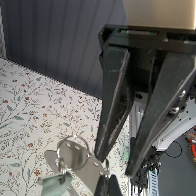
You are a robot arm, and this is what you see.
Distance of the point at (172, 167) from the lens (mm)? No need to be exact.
606mm
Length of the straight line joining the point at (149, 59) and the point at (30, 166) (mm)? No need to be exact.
468mm
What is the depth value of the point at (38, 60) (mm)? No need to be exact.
738mm
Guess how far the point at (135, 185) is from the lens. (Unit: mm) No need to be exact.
497mm
